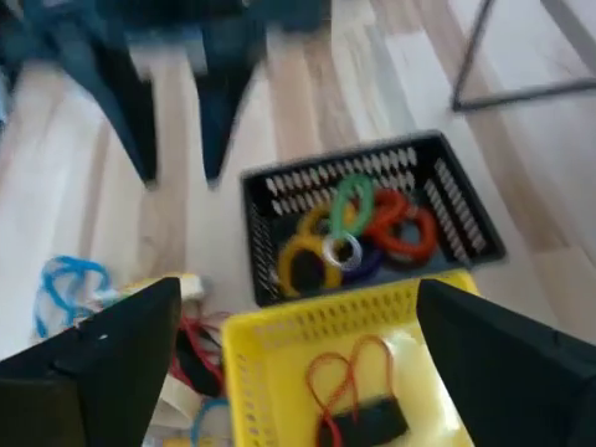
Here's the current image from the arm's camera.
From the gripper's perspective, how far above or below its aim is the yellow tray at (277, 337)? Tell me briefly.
Nudge it 11.1 centimeters down.

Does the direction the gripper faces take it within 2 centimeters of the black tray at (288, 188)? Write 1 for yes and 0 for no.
0

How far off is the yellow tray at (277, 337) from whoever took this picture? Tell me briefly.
27.2 centimeters from the camera.

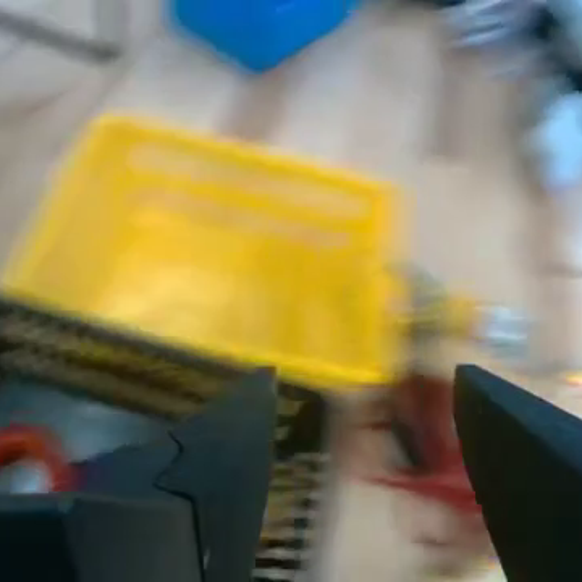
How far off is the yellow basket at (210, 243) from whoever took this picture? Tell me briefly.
29.2 centimeters from the camera.

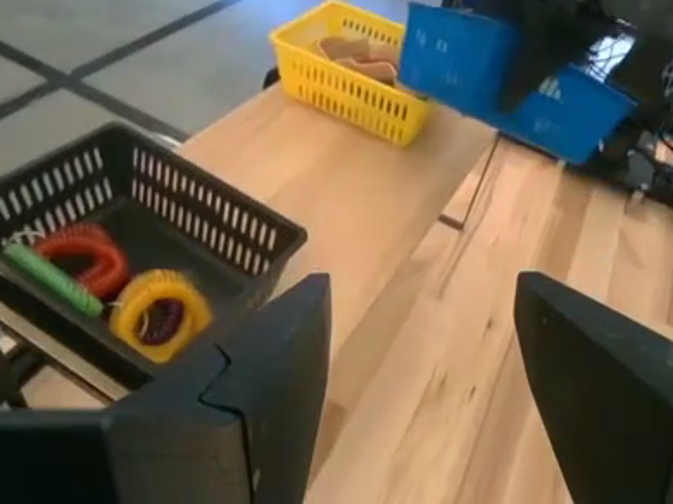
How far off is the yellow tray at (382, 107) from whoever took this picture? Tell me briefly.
45.8 centimeters from the camera.

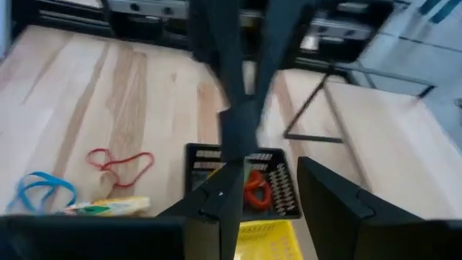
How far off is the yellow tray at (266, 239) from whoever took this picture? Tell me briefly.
34.8 centimeters from the camera.

